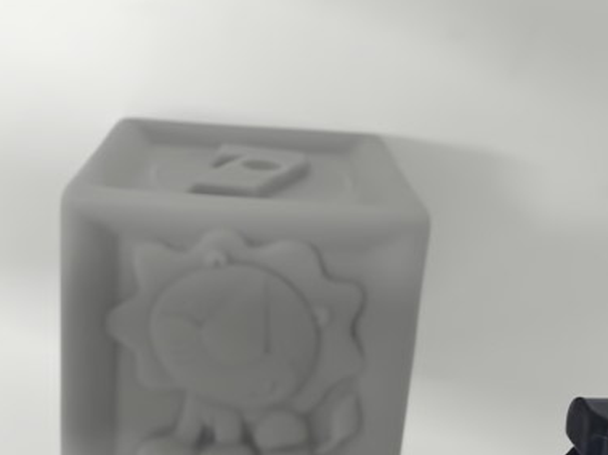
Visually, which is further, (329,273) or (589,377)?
(589,377)

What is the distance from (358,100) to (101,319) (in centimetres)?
7.3

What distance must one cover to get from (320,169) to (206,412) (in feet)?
0.165

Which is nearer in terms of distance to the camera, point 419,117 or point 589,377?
point 419,117

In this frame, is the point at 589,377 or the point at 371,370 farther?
the point at 589,377

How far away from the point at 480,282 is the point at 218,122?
0.219ft

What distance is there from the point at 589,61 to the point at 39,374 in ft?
0.446

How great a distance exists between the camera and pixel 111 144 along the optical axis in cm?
15.1

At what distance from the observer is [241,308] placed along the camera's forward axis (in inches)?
4.90

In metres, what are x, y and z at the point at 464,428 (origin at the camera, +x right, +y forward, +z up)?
(0.037, 0.192, -0.046)

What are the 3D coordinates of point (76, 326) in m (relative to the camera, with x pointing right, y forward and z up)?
(-0.034, 0.121, -0.015)

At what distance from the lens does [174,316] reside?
124 mm

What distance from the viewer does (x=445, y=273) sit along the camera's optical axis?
0.180 meters

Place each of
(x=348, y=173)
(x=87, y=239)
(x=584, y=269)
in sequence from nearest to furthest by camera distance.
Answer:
(x=87, y=239) < (x=348, y=173) < (x=584, y=269)

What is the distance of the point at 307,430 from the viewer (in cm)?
13.1

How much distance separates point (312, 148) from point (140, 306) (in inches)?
2.31

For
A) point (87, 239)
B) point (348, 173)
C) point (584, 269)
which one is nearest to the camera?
point (87, 239)

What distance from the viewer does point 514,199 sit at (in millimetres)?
175

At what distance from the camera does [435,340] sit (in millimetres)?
185

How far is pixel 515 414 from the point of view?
192 millimetres

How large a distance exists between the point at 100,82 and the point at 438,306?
8.7 cm

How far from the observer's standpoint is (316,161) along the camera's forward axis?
0.158 metres

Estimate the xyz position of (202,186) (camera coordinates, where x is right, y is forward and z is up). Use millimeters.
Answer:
(-16, 131, 7)
